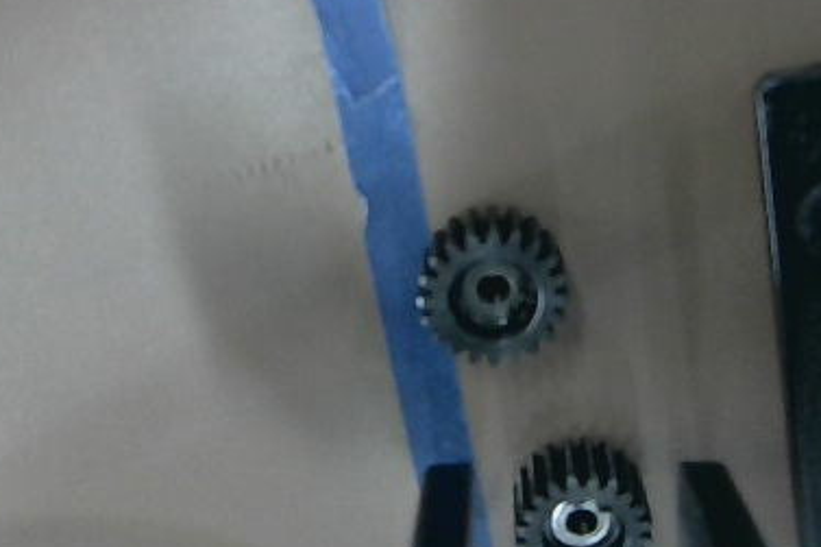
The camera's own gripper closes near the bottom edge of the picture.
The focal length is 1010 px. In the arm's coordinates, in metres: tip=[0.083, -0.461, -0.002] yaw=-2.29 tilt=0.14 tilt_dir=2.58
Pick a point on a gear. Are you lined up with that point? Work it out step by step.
Gear: at (493, 284)
Where the gripper would land: (573, 522)
Offset right in the image ≈ -0.011 m
Offset up in the image ≈ 0.042 m
Image right, in the arm's axes = (cos(yaw), sin(yaw)) = (cos(-2.29), sin(-2.29)) = (-0.659, -0.752)
Image up, in the arm's axes = (-sin(yaw), cos(yaw)) = (0.752, -0.659)
Move = offset right * image right + offset up * image up = -0.011 * (-0.659, -0.752) + 0.042 * (0.752, -0.659) = (0.039, -0.019) m
Goal = tip + move = (0.083, -0.461) + (0.039, -0.019) = (0.122, -0.480) m
Length of the move = sqrt(0.039^2 + (-0.019)^2) = 0.043 m
Lined up (within 0.02 m)? 0.043 >= 0.02, so no
